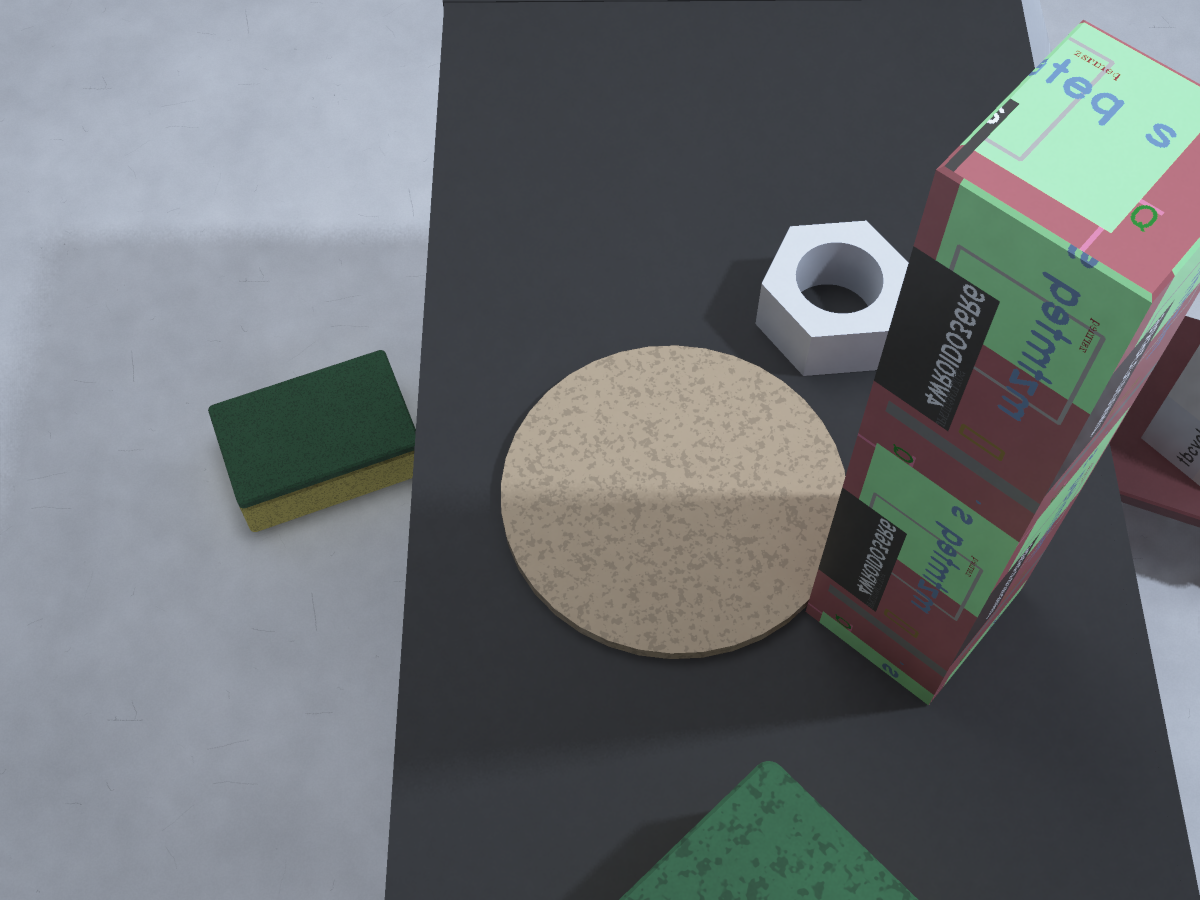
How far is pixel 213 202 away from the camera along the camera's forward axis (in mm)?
804

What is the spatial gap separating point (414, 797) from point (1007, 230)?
21.0cm

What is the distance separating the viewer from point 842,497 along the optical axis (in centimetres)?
33.1

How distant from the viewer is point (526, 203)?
1.499 ft

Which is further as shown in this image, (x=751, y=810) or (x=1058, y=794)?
(x=1058, y=794)

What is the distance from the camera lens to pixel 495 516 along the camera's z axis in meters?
0.404

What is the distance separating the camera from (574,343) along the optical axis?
43.1 cm

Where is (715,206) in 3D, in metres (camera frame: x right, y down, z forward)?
(0.036, -0.075, 0.456)

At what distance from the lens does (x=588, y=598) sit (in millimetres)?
387

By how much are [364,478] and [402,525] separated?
0.096ft

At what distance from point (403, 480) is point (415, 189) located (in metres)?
0.182

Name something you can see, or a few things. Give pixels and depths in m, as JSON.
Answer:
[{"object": "box", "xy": [1014, 350], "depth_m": 0.252}, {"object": "sponge", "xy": [315, 440], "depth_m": 0.694}]

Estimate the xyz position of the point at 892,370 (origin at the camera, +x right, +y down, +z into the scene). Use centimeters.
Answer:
(5.6, -1.5, 28.2)

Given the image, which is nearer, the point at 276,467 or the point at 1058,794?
the point at 1058,794

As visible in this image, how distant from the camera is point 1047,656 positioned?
15.08 inches

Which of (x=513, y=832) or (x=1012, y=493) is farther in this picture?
(x=513, y=832)

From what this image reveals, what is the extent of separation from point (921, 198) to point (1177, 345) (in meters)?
0.276

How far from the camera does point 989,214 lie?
23.3 centimetres
